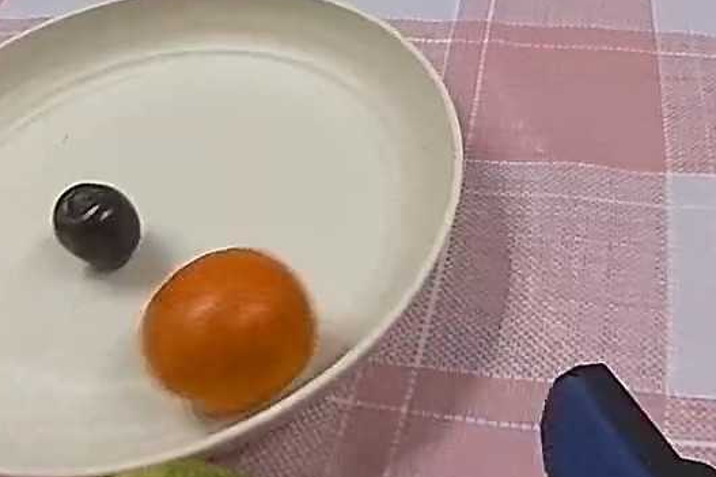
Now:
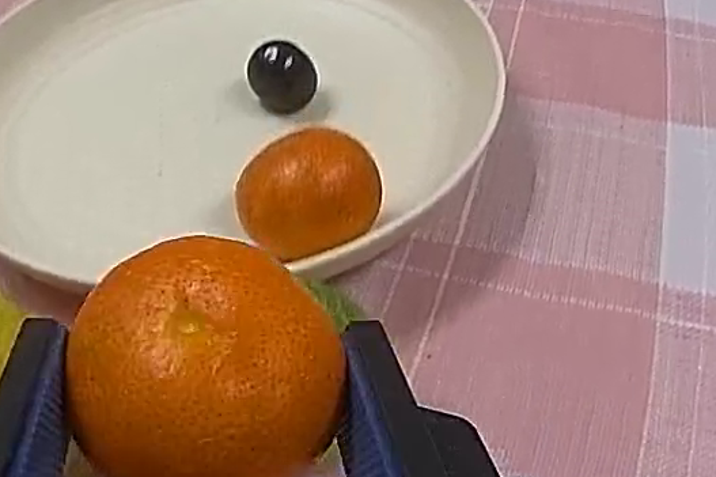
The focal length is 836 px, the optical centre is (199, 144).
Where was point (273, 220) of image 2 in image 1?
[185, 373]
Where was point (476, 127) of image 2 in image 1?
[434, 210]
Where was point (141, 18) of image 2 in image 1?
[52, 101]
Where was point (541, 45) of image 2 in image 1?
[511, 87]
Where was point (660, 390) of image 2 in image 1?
out of view
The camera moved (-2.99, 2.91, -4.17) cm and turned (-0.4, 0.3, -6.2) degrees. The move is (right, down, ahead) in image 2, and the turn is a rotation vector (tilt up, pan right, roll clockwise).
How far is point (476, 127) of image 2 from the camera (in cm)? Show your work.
Match in image 1: (434, 210)
Lens distortion: too large to triangulate
Depth by eye ~ 24.8 cm
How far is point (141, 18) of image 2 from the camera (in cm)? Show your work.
Match in image 1: (52, 101)
Lens distortion: small
Corrected for the turn = (52, 101) rotated by (0.4, -0.3, 6.2) degrees = (53, 79)
Shift in x = 53 - 141 = -88 px
Pixels from centre = 53 - 199 = -146 px
Depth = (focal length * move right - pixels from centre * move ahead) / shift = (836 * (-2.99) - (-146) * (-4.17)) / (-88) = (-2499.64 - 608.82) / (-88) = -3108.46 / (-88) = 35.3 cm
